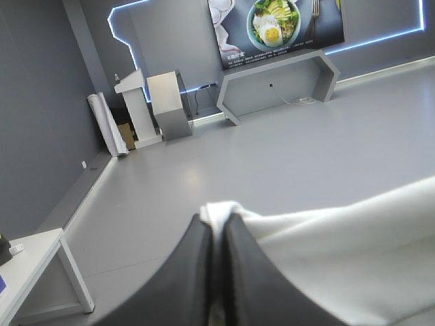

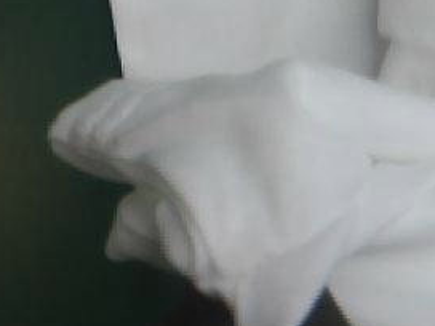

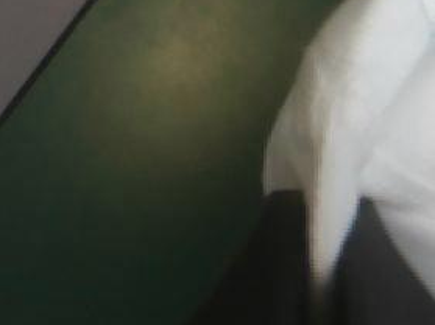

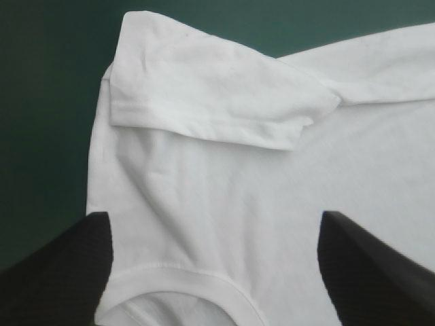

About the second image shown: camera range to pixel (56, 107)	0.24 metres.
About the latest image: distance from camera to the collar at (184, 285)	0.29 metres.
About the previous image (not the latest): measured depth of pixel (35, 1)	0.27 metres.
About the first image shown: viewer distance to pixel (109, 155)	5.55 metres.
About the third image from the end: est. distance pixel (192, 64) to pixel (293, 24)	0.03 metres.
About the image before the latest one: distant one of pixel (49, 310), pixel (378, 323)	Pixel (49, 310).
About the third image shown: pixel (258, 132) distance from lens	0.25 metres.
